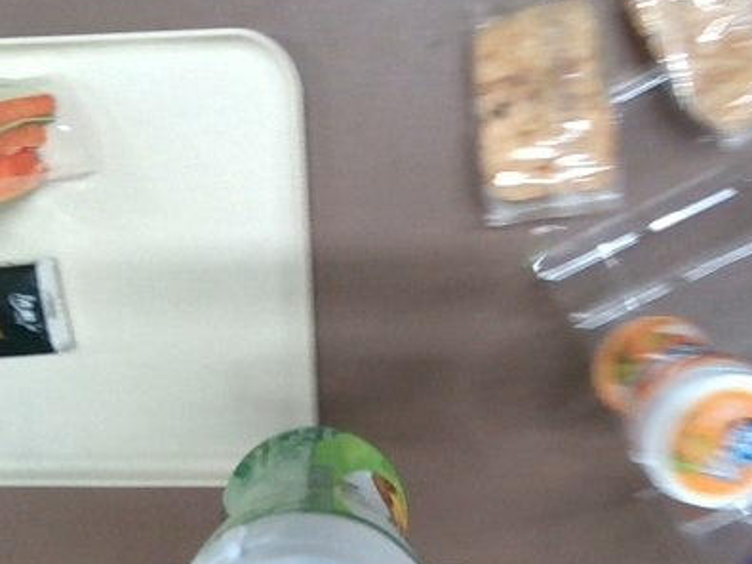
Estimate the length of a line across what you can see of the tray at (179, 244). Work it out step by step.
Actual size ≈ 27.4 cm
Edges: (28, 40), (28, 484)
Size in the image = 484 − 40 = 444 px
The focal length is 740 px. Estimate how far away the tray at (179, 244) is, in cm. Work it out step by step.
Distance = focal length × actual size ÷ size in the image = 740 × 27.4 ÷ 444 = 45.7 cm
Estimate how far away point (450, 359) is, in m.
0.44
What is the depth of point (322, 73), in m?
0.40
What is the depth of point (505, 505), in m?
0.47
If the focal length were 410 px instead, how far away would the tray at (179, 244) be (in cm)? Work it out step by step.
Distance = focal length × actual size ÷ size in the image = 410 × 27.4 ÷ 444 = 25.3 cm
